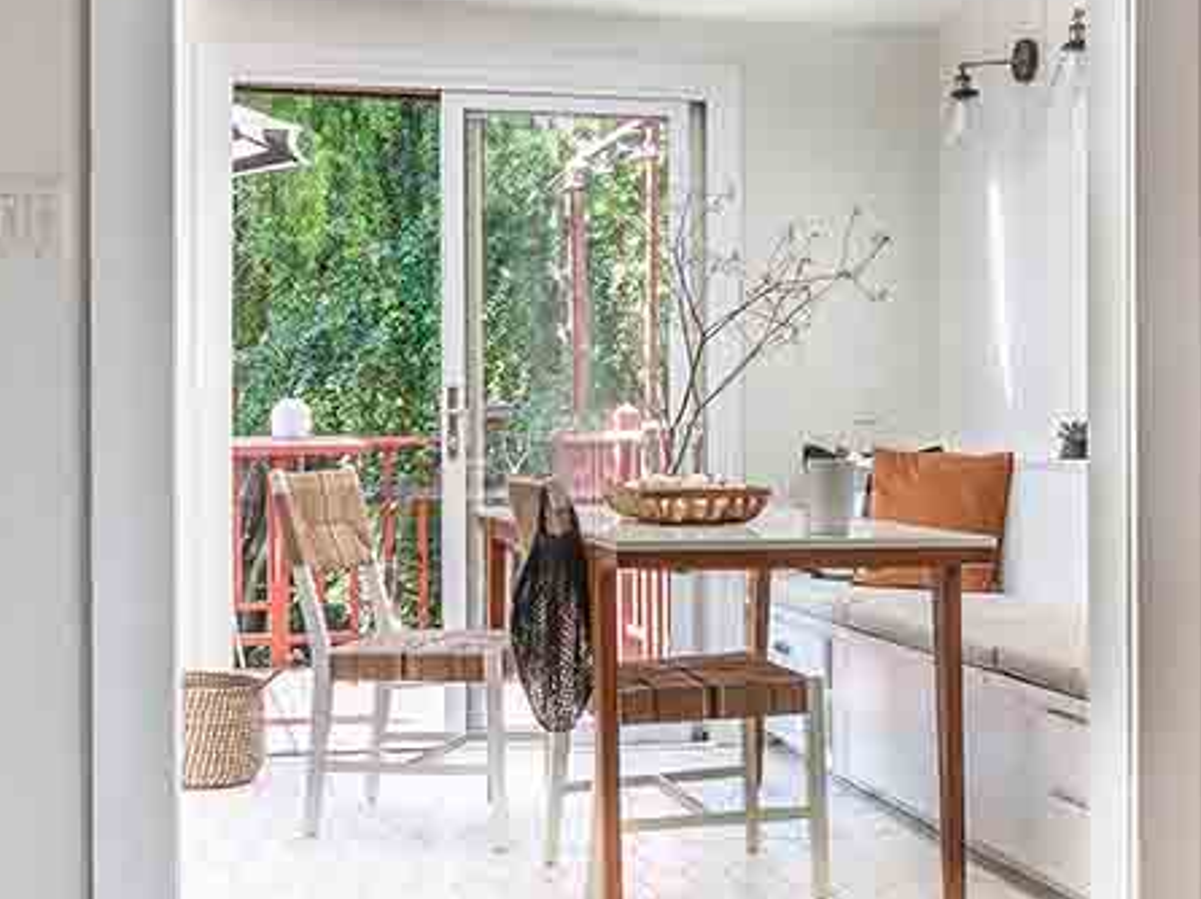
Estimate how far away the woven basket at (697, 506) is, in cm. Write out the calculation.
Edges: (609, 500), (767, 507)
Real size: about 30.9 cm
Apparent size = sqrt((767 - 609)^2 + (507 - 500)^2) = 158 px
Focal length: about 2050 px
Depth = focal length * real size / apparent size = 2050 * 30.9 / 158 = 400.9 cm
